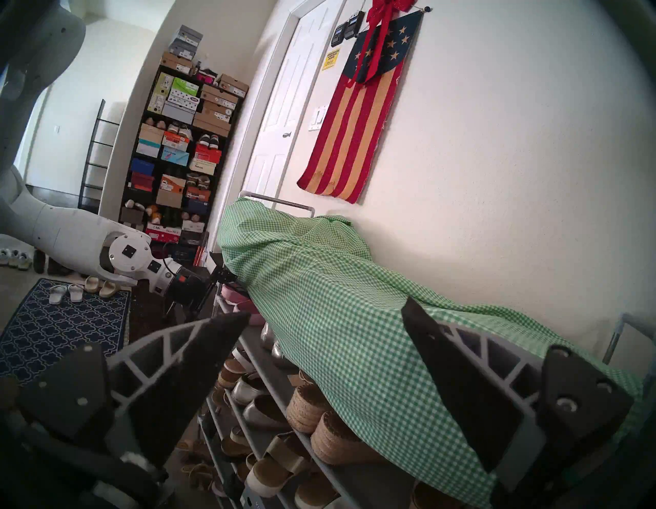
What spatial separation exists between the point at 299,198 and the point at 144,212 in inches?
63.29

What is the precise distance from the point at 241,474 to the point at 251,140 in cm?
198.1

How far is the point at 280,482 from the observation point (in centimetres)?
38.5

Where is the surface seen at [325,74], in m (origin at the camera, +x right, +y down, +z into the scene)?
(0.002, -0.815, 1.097)

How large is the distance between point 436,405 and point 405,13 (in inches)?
45.63

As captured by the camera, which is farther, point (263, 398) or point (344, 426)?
point (263, 398)

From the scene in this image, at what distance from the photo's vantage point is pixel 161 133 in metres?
1.801

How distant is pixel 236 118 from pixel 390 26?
5.459 feet

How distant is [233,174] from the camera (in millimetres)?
1889

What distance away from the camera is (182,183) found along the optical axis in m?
2.008

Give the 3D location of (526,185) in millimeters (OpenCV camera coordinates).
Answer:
(398, -125, 438)

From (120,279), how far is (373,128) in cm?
79.3

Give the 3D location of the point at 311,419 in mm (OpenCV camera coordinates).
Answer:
(-20, 267, 367)

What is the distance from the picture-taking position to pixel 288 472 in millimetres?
413

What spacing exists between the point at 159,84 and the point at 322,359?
236.8cm

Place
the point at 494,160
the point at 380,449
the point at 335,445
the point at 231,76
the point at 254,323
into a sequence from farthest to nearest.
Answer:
1. the point at 231,76
2. the point at 254,323
3. the point at 494,160
4. the point at 335,445
5. the point at 380,449

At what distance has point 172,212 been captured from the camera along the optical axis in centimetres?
203.0

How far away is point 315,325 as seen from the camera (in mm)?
304

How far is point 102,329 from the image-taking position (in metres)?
1.310

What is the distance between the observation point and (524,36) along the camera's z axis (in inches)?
17.18

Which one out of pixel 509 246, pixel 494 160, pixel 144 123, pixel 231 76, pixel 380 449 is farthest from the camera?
pixel 231 76

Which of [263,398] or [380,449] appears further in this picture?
[263,398]

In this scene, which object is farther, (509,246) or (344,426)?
(509,246)
